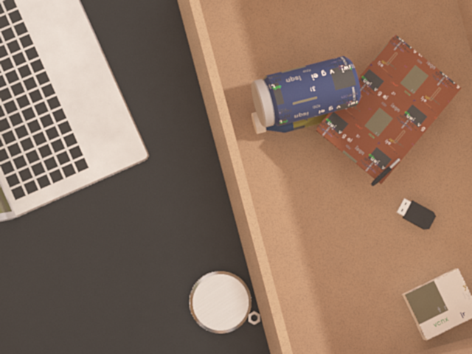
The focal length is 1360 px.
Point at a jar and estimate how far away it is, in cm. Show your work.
Position in the image: (306, 91)
Endpoints: (255, 104), (358, 79)
Size in the image = √((358 − 255)² + (104 − 79)²) = 106 px
Physical size ≈ 14.2 cm
Distance = focal length × physical size ÷ size in the image = 1360 × 14.2 ÷ 106 = 182.2 cm
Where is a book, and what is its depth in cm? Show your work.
Position in the image: (389, 108)
Endpoints: (348, 156), (428, 61)
Size in the image = √((428 − 348)² + (156 − 61)²) = 124 px
Physical size ≈ 17.2 cm
Distance = focal length × physical size ÷ size in the image = 1360 × 17.2 ÷ 124 = 188.6 cm
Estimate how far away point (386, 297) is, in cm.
192.1
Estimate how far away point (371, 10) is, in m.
1.949
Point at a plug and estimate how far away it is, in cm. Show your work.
Position in the image: (416, 214)
Endpoints: (400, 205), (432, 222)
Size in the image = √((432 − 400)² + (222 − 205)²) = 36 px
Physical size ≈ 5.2 cm
Distance = focal length × physical size ÷ size in the image = 1360 × 5.2 ÷ 36 = 196.4 cm
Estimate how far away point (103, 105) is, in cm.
190.8
